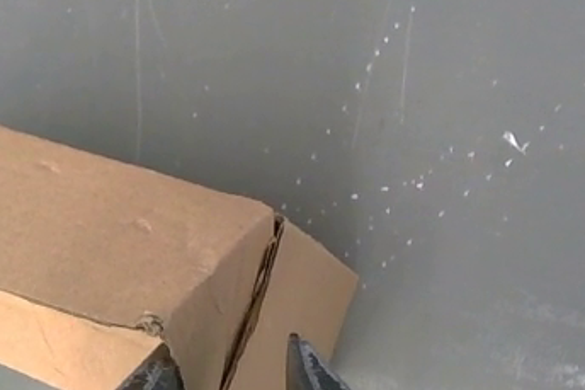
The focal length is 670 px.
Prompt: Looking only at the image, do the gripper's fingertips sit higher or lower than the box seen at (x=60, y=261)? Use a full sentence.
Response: In the image, the gripper's fingertips appear lower than the box seen at (x=60, y=261).

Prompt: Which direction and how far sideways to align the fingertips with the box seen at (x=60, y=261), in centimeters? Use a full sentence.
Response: The lateral offset of the box seen at (x=60, y=261) from the gripper fingertips is 4.5 centimeters left.

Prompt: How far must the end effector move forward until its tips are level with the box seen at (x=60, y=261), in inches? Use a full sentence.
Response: For the fingertips to be even with the box seen at (x=60, y=261), the arm must advance 1.2 inches.

